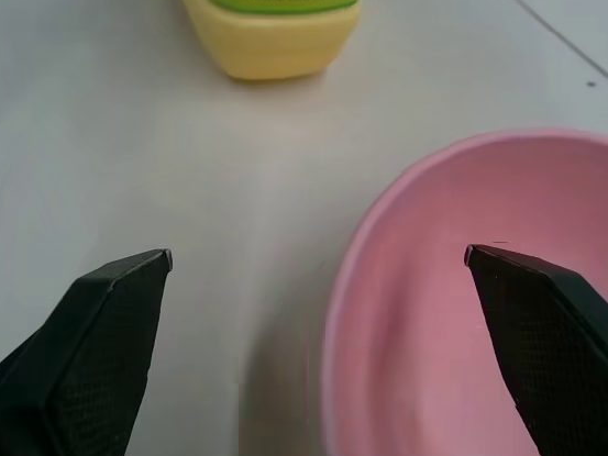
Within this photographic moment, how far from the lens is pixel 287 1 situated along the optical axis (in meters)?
0.144

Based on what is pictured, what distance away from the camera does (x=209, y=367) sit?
0.130m

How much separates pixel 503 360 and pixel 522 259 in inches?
0.84

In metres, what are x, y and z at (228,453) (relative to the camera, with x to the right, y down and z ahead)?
(-0.021, 0.063, 0.120)

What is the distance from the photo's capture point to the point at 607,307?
66 mm

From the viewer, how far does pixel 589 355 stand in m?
0.062

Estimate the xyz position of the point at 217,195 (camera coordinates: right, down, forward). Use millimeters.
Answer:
(-32, -12, 158)

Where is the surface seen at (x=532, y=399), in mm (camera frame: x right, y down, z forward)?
(41, 31, 77)

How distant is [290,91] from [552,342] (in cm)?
14.4

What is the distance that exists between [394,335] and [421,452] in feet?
0.107

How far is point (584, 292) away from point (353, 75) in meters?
0.147

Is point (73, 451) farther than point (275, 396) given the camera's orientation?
No

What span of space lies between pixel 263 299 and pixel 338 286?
5.3 centimetres

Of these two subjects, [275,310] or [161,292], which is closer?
[161,292]

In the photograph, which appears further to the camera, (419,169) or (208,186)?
(208,186)

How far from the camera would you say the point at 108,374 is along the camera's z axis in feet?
0.223

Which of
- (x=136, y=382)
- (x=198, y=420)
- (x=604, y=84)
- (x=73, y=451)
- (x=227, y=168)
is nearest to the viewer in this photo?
(x=73, y=451)

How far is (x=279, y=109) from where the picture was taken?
0.588 ft

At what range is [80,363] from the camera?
6.1 centimetres

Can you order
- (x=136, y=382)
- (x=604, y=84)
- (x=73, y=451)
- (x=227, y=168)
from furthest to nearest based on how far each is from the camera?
(x=604, y=84) → (x=227, y=168) → (x=136, y=382) → (x=73, y=451)

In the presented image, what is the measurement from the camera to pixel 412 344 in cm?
12.9

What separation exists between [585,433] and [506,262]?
3.2 centimetres

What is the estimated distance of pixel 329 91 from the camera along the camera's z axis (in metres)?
0.186
